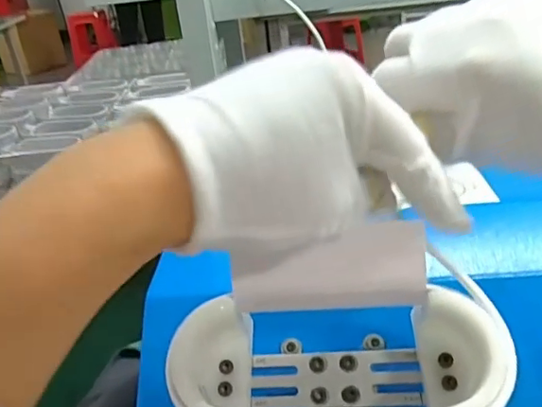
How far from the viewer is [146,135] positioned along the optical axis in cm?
16.4

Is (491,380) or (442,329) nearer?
(491,380)

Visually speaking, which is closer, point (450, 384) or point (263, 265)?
point (263, 265)

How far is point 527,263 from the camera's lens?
13.07 inches

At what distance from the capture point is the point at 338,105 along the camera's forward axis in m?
0.18

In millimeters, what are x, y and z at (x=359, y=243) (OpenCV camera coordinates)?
(36, 16, 224)

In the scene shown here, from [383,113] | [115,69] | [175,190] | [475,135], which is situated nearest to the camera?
[175,190]

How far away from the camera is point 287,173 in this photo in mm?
169

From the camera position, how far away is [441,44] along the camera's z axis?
22.9 cm

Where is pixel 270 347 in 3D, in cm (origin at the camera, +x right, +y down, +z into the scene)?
(-0.1, 8.3, 31.8)

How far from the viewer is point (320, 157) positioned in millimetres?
173

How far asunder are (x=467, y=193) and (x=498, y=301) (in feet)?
0.37

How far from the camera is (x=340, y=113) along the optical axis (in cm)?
17.9

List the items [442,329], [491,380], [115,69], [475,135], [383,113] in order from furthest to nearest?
[115,69]
[442,329]
[475,135]
[491,380]
[383,113]

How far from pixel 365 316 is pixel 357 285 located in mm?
93

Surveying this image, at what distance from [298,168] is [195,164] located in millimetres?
32

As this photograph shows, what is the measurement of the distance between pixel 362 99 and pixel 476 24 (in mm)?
79

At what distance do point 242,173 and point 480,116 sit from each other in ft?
0.38

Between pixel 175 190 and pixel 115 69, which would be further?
pixel 115 69

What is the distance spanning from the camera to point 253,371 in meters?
0.28

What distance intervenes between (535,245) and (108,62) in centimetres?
156.5

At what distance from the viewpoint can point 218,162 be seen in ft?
0.53

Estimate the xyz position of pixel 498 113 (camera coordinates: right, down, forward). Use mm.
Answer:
(92, -37, 223)
